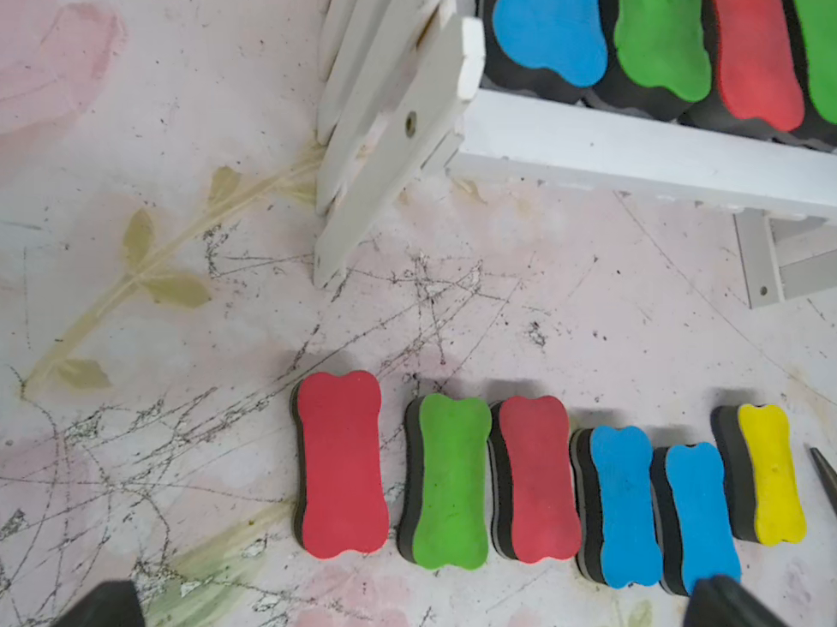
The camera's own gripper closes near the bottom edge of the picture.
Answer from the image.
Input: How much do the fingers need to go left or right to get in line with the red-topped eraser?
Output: 3.0 cm left
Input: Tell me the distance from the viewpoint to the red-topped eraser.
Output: 24.7 cm
